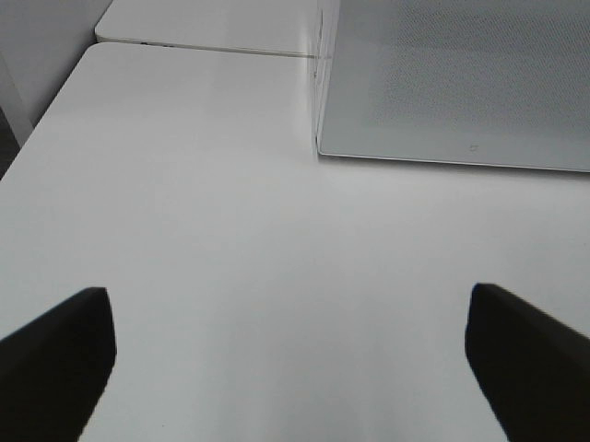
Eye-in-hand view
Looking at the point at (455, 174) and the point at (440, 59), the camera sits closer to the point at (440, 59).
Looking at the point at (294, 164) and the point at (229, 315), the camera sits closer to the point at (229, 315).
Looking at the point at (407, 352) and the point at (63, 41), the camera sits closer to the point at (407, 352).
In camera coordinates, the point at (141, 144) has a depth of 0.549 meters.
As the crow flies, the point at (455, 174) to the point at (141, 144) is 0.376 meters.
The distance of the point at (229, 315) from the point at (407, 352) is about 0.157 meters.
